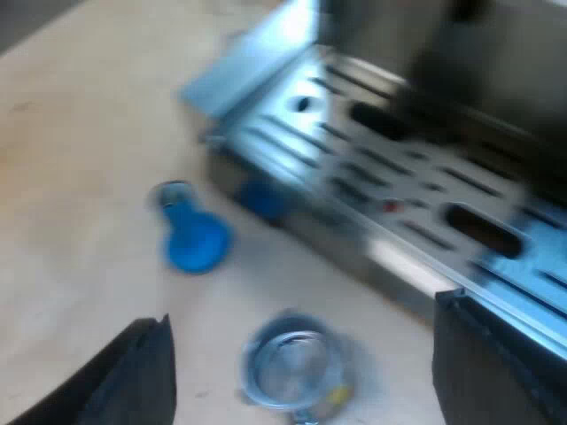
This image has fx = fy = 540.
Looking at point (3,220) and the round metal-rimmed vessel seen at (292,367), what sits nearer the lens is the round metal-rimmed vessel seen at (292,367).
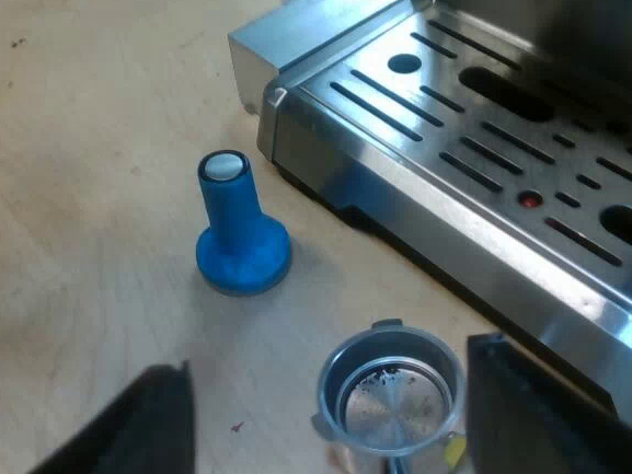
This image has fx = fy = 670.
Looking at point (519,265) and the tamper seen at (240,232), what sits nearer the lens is point (519,265).
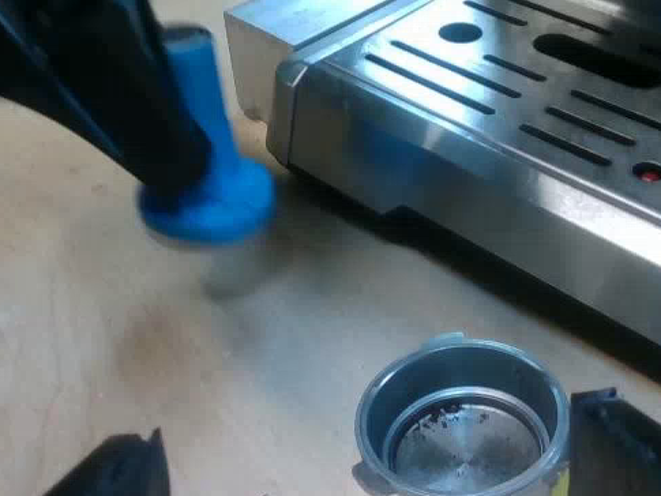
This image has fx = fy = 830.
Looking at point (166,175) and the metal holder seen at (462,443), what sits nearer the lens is the metal holder seen at (462,443).
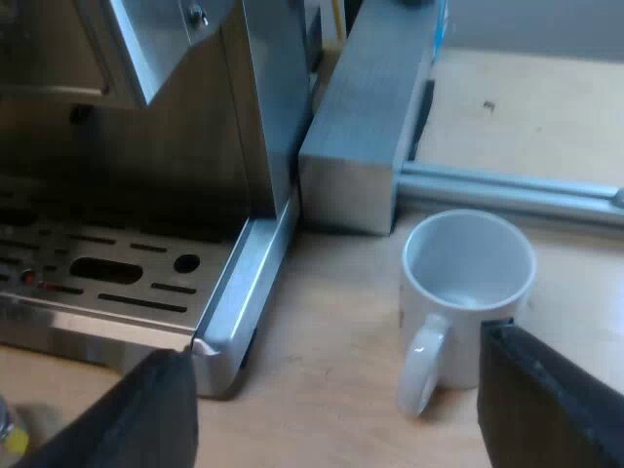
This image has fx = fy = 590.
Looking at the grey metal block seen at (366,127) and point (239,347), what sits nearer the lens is point (239,347).
